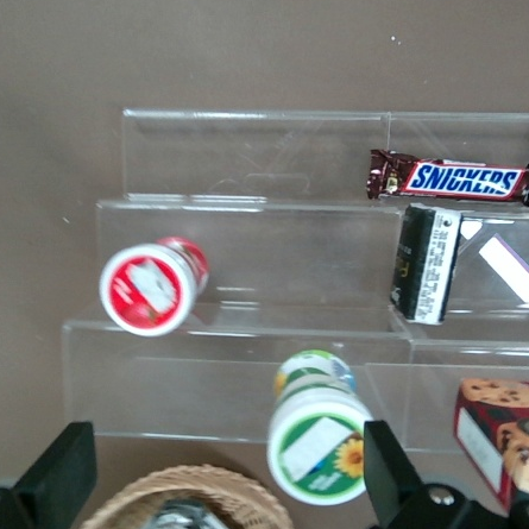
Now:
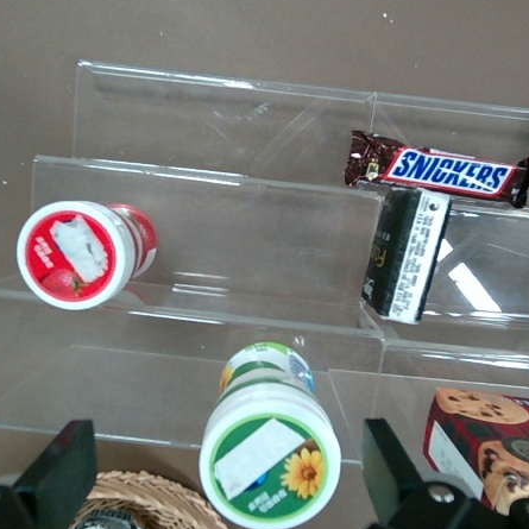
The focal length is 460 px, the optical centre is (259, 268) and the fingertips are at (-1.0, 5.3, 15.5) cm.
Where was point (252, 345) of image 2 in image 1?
[299, 353]
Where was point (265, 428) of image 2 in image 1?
[319, 424]
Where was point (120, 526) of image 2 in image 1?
[192, 512]
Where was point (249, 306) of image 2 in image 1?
[291, 317]
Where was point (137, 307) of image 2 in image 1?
[197, 327]
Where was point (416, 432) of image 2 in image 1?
[447, 416]
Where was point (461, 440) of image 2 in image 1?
[483, 423]
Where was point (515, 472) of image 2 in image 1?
[526, 448]
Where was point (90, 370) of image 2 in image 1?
[164, 381]
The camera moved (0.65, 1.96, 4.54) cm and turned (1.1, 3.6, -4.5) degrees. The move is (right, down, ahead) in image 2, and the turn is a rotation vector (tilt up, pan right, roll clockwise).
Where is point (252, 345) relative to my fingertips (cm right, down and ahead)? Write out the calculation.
In image 1: (299, 353)
Lens distortion: small
With the camera's turn undone = (299, 353) rotated by (-1.1, -3.6, 4.5) degrees = (263, 364)
Shift in y = 364 - 345 = 19 px
Pixels from centre = 364 - 268 = 96 px
Depth = (focal length * move down - pixels from centre * move ahead) / shift = (460 * 1.96 - 96 * 4.54) / 19 = (901.6 - 435.84) / 19 = 465.76 / 19 = 24.5 cm
Right of the camera = (x - centre x) * depth / focal length = (252 - 259) * 24.5 / 460 = -0.4 cm
Down from the camera = (y - centre y) * depth / focal length = (345 - 268) * 24.5 / 460 = 4.1 cm
From the fingertips = (right, down, depth) - fingertips = (-0.4, 4.1, 24.5) - (-1.0, 5.3, 15.5) = (0.6, -1.2, 9.0) cm
Between the fingers? no
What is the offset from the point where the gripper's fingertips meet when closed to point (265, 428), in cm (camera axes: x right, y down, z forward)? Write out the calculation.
In image 1: (319, 424)
Lens distortion: small
With the camera's turn undone = (319, 424) rotated by (-1.1, -3.6, 4.5) degrees = (277, 436)
Shift in x = 277 - 265 = 12 px
Pixels from centre = 277 - 259 = 18 px
Depth = (focal length * move right - pixels from centre * move ahead) / shift = (460 * 0.65 - 18 * 4.54) / 12 = (299 - 81.72) / 12 = 217.28 / 12 = 18.1 cm
Right of the camera = (x - centre x) * depth / focal length = (265 - 259) * 18.1 / 460 = 0.2 cm
Down from the camera = (y - centre y) * depth / focal length = (428 - 268) * 18.1 / 460 = 6.3 cm
From the fingertips = (right, down, depth) - fingertips = (0.2, 6.3, 18.1) - (-1.0, 5.3, 15.5) = (1.2, 1.0, 2.6) cm
Between the fingers? no
